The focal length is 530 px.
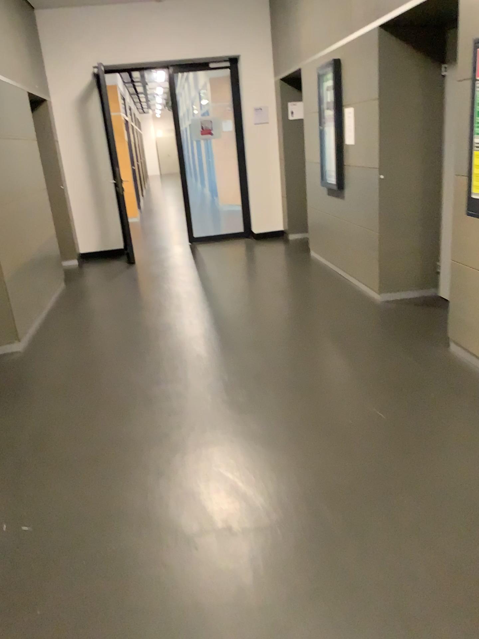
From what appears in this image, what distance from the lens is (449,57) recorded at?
11.0 ft

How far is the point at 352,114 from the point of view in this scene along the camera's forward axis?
14.9 ft

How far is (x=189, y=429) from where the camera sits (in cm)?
280

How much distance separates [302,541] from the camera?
1.94m

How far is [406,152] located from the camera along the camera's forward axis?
4.08 m

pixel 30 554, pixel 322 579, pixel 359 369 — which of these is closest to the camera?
pixel 322 579

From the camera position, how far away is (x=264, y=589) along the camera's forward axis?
176 cm

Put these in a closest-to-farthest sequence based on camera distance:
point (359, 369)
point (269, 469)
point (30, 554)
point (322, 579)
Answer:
1. point (322, 579)
2. point (30, 554)
3. point (269, 469)
4. point (359, 369)

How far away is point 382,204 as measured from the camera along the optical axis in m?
4.22

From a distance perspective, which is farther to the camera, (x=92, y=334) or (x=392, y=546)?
(x=92, y=334)

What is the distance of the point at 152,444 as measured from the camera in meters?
2.69

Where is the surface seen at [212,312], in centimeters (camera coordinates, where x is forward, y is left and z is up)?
(464, 23, 0)

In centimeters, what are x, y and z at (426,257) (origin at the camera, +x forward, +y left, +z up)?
(441, -157, 46)

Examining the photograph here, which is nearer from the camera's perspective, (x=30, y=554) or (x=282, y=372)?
(x=30, y=554)

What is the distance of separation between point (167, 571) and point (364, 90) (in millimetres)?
3789

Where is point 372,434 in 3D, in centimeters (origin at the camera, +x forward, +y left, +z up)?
(259, -65, -60)

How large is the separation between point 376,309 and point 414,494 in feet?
7.93

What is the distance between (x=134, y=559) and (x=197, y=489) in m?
0.43

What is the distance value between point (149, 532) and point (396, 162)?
328cm

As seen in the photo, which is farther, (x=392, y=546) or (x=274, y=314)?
(x=274, y=314)

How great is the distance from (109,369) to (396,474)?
2145mm

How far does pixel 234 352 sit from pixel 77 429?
126cm

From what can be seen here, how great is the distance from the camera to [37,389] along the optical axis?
3480 mm
